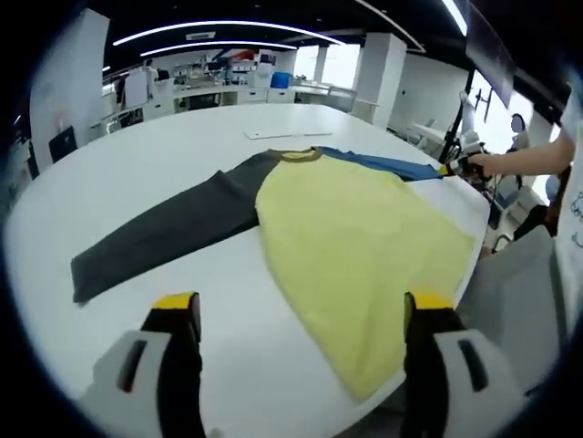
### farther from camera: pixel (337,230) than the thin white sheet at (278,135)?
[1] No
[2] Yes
1

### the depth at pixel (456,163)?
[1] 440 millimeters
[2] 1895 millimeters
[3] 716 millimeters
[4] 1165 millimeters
1

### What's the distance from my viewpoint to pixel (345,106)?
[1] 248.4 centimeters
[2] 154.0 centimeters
1

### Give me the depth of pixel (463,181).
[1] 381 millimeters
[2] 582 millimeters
2

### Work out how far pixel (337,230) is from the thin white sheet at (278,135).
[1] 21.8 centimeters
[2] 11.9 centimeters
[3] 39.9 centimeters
3

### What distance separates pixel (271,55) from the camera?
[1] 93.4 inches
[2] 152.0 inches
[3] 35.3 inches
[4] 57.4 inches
2

